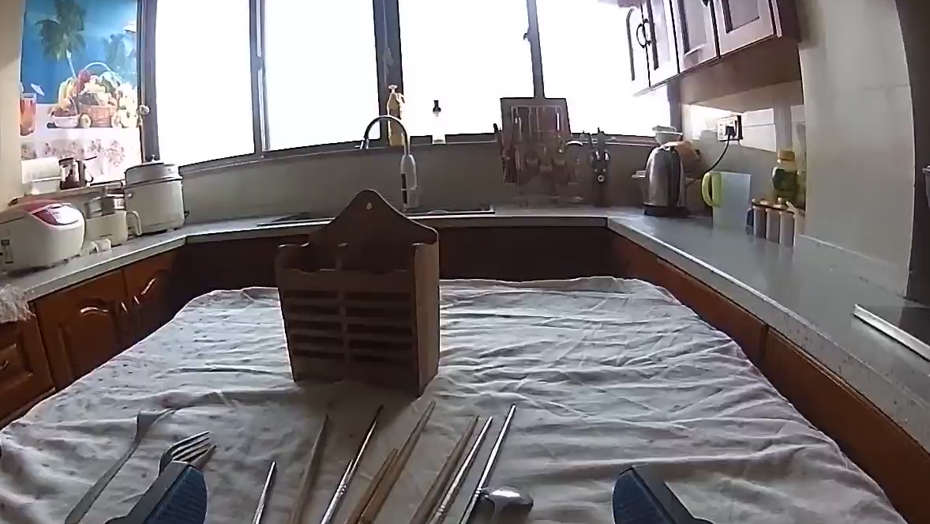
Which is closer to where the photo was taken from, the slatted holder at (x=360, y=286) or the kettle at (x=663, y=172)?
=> the slatted holder
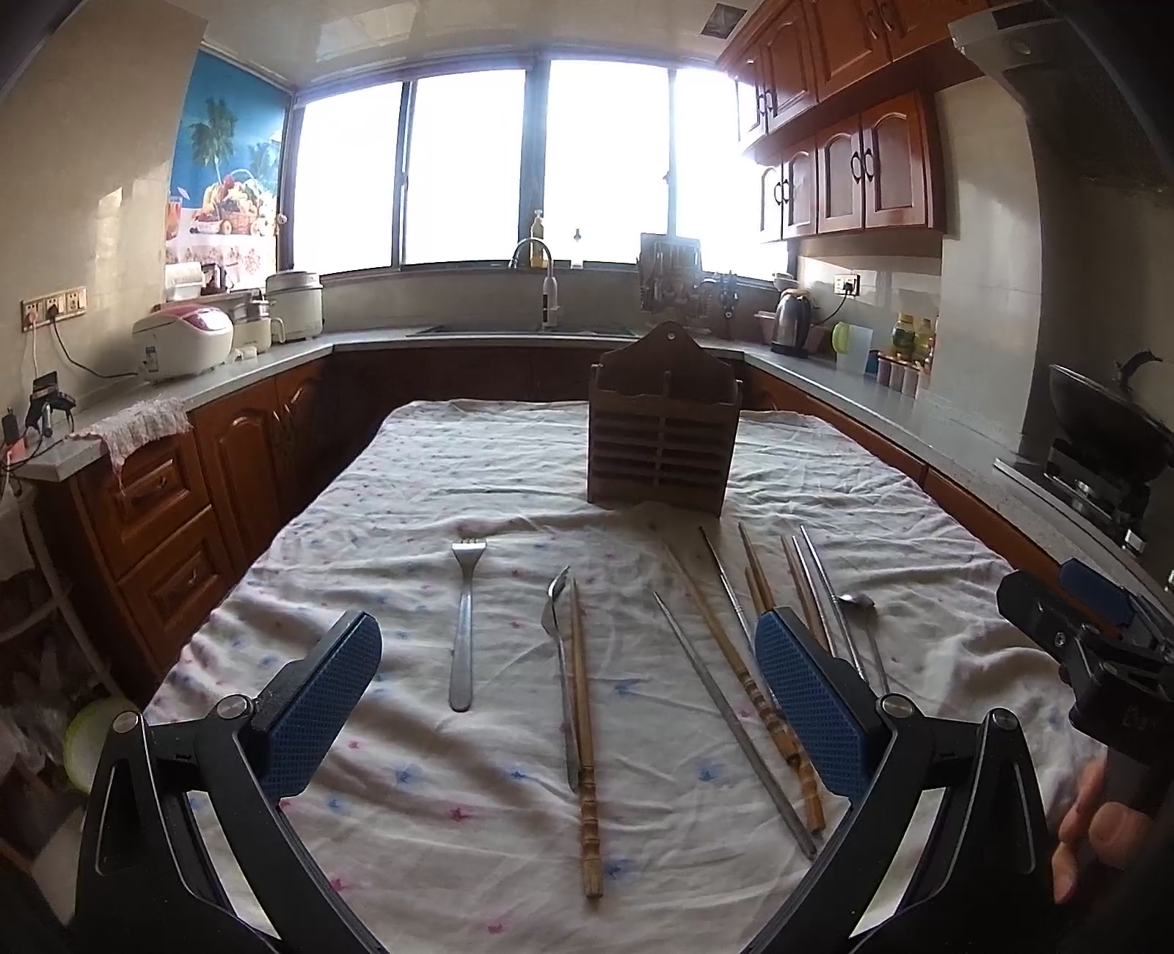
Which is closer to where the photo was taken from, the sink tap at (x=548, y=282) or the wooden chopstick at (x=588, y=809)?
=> the wooden chopstick
